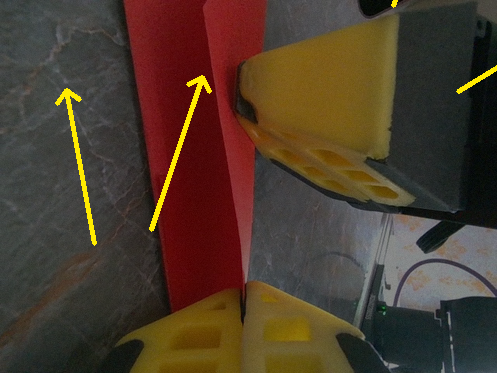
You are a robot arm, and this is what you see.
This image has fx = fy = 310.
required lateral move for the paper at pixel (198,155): Left.
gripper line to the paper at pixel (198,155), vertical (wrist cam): Up by 4.2 centimetres.
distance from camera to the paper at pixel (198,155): 8.8 centimetres.
